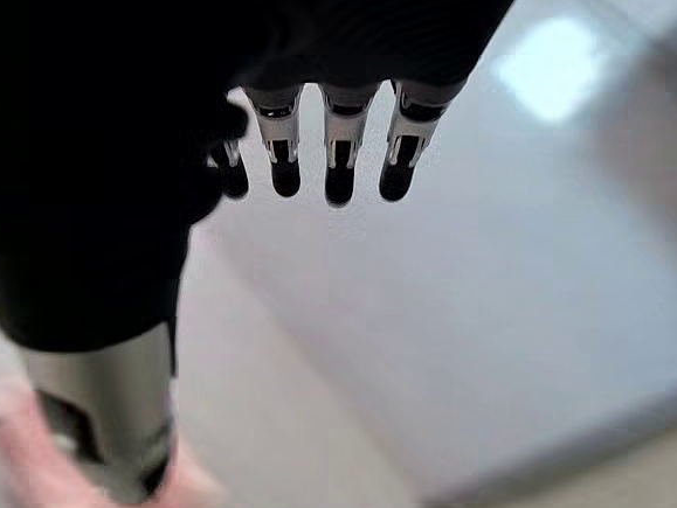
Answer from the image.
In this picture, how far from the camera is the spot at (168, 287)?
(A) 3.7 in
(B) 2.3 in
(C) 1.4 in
(B)

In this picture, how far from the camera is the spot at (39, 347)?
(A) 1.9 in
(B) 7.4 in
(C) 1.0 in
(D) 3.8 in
(A)

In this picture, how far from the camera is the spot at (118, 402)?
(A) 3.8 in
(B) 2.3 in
(B)

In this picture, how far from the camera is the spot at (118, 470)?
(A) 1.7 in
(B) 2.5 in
(B)

